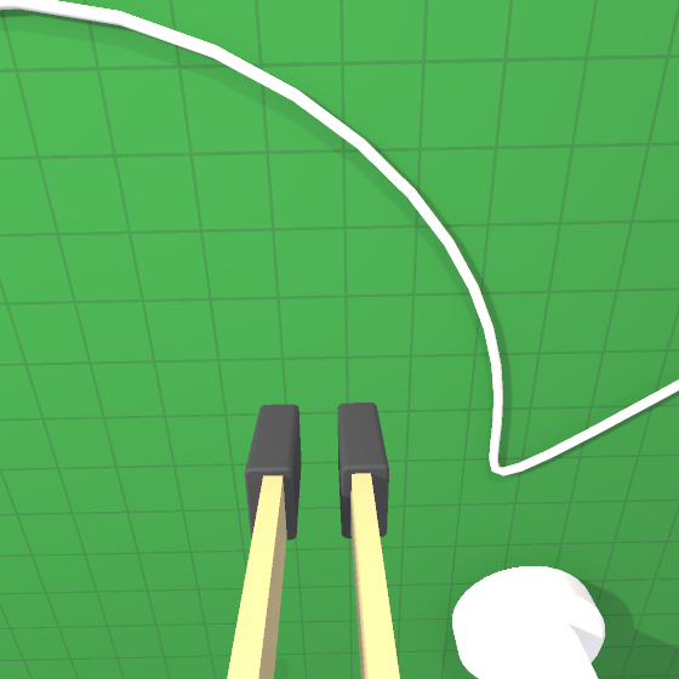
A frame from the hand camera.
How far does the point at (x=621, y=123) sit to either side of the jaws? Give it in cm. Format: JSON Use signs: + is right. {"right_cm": 12.3}
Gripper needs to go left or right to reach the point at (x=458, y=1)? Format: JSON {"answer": "right"}
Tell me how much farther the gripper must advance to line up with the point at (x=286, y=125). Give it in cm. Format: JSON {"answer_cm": 12.1}
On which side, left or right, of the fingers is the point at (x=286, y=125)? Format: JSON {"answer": "left"}
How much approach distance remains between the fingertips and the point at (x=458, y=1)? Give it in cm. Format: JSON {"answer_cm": 11.9}
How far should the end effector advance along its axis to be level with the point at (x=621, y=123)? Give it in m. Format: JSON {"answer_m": 0.118}
